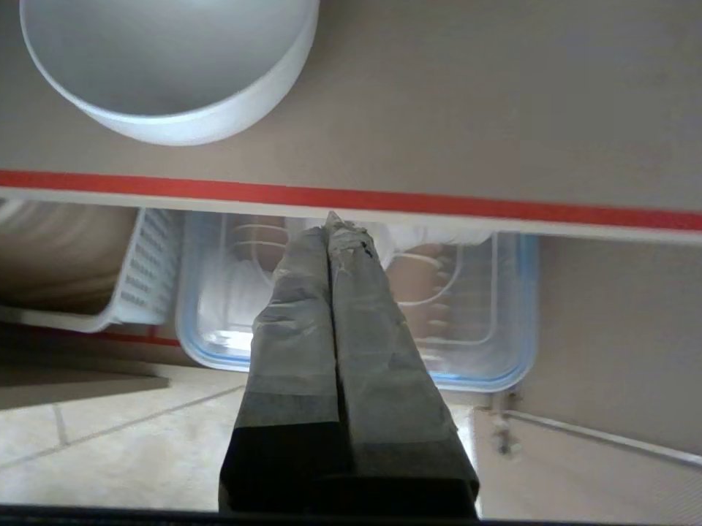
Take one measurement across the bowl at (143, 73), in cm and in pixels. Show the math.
Physical span ≈ 9.7 cm
Edges: (41, 73), (299, 73)
Span in pixels = 299 − 41 = 258 px
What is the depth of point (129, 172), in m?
0.234
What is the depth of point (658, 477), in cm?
26.6
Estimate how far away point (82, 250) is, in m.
0.455
